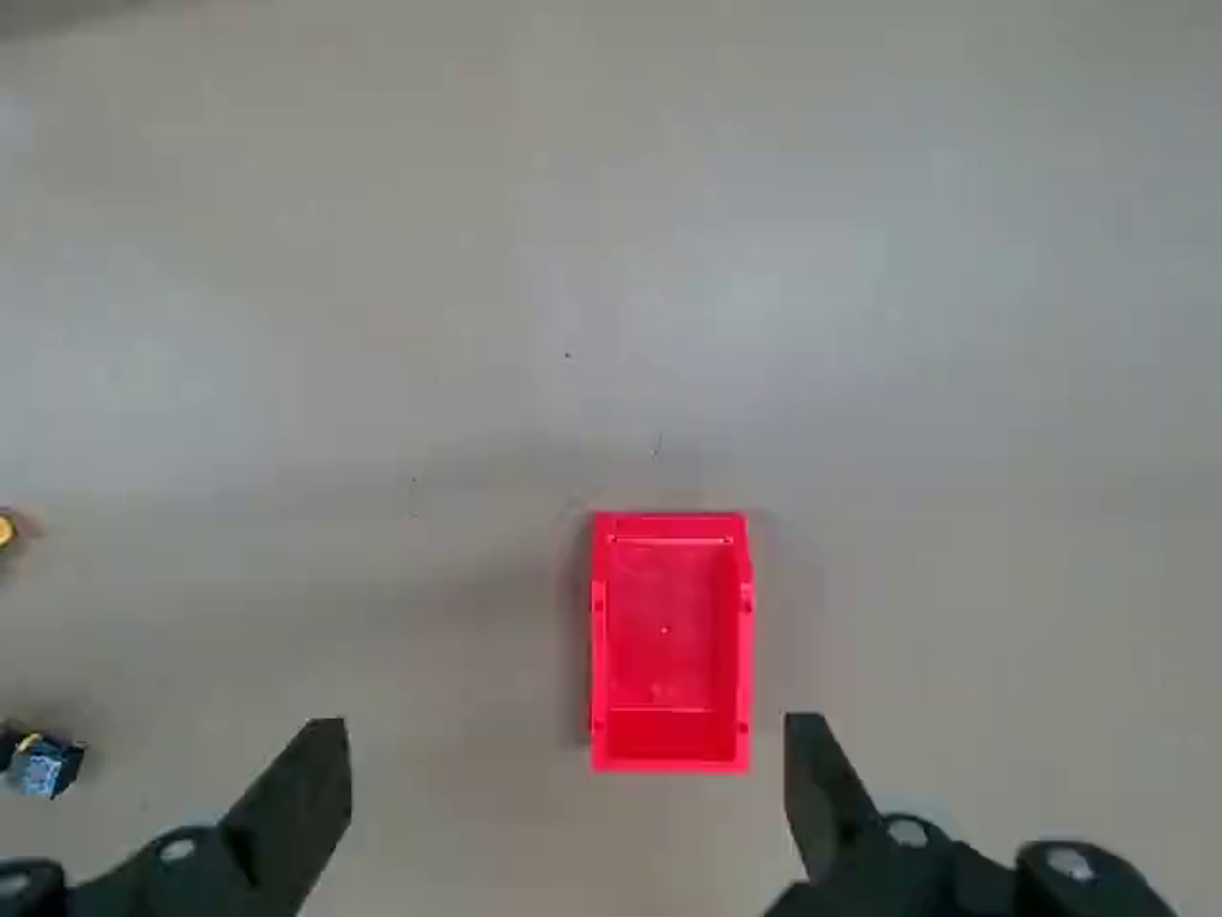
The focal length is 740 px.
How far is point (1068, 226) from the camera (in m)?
0.545
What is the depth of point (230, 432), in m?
0.576
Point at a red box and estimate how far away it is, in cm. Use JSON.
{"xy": [669, 642], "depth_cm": 58.0}
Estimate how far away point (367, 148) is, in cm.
54.7
